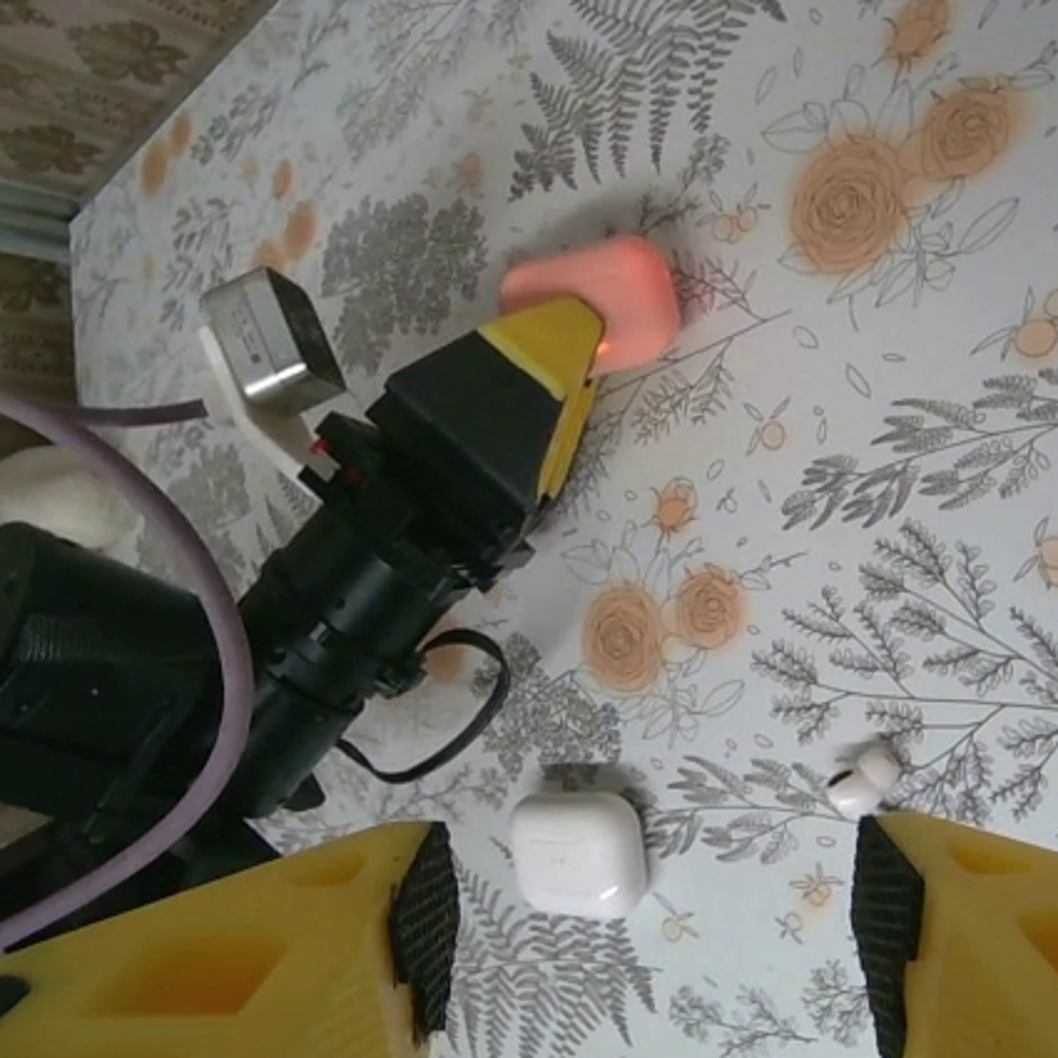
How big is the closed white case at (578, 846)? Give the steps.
Real span ≈ 4.3 cm
Endpoints: (578, 792), (578, 914)
Span in pixels = 914 - 792 = 122 px
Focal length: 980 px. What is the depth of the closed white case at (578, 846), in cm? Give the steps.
Distance from the camera = focal length · real span / span in pixels = 980 · 4.3 / 122 = 34.5 cm
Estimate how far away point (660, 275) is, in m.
0.325
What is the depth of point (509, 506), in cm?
30.2
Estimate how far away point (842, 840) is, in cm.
30.3
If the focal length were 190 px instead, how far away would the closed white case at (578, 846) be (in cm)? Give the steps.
Distance from the camera = focal length · real span / span in pixels = 190 · 4.3 / 122 = 6.7 cm
